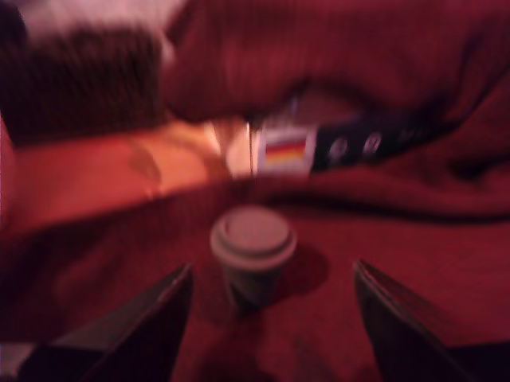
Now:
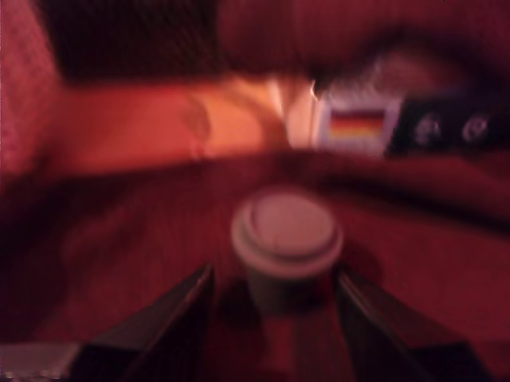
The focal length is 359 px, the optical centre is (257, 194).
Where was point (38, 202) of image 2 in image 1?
[25, 252]
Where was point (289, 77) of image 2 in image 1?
[224, 121]
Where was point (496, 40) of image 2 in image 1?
[373, 82]
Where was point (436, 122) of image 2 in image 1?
[345, 144]
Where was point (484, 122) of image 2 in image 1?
[378, 139]
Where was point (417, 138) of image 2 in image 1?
[332, 157]
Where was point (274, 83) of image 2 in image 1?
[210, 127]
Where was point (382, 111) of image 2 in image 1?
[304, 140]
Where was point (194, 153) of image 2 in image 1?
[150, 194]
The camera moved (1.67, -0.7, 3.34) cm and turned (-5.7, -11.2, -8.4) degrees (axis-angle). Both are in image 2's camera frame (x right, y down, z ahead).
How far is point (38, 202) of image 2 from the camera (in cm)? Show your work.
Same point in image 1: (25, 252)
Lens distortion: small
With the camera's turn undone = (25, 252) rotated by (5.7, 11.2, 8.4) degrees = (113, 186)
Parallax in x = 113 − 38 = 75 px
Pixels from centre = 113 − 257 = -144 px
Depth = (focal length × move right − pixels from centre × move ahead) / parallax = (359 × 1.67 − (-144) × 3.34) / 75 = (599.53 − (-480.96)) / 75 = 1080.49 / 75 = 14.4 cm
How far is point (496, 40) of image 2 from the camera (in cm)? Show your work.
Same point in image 1: (373, 82)
Lens distortion: small
With the camera's turn undone = (373, 82) rotated by (5.7, 11.2, 8.4) degrees = (484, 55)
Parallax in y = 55 − 40 = 15 px
Pixels from centre = 55 − 194 = -139 px
Depth = (focal length × move down − pixels from centre × move ahead) / parallax = (359 × (-0.7) − (-139) × 3.34) / 15 = (-251.3 − (-464.26)) / 15 = 212.96 / 15 = 14.2 cm
